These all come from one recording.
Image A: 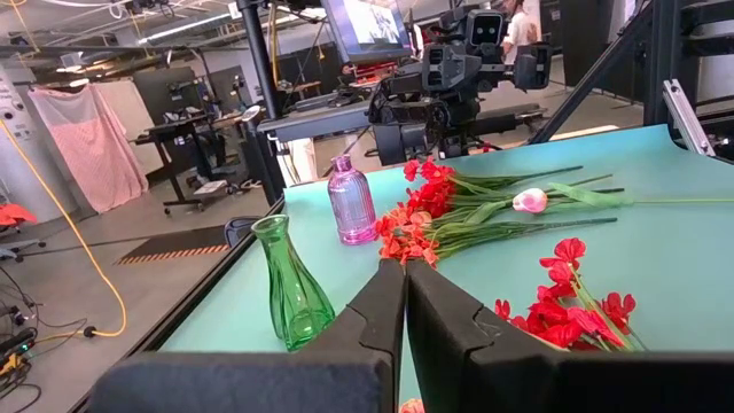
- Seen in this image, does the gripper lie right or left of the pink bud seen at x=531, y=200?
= left
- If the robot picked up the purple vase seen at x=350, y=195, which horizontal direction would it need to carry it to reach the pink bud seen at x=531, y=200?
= right
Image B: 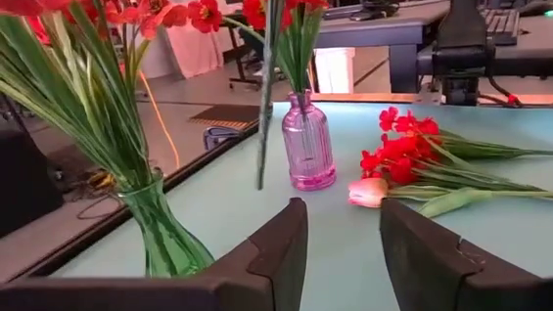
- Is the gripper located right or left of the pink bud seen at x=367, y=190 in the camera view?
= left
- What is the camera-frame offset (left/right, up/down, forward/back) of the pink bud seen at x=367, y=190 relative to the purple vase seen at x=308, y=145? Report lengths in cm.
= 6.8 to the right, 5.3 down and 4.1 back
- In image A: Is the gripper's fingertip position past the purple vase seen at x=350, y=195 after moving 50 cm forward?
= yes
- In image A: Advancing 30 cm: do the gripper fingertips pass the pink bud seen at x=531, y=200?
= no
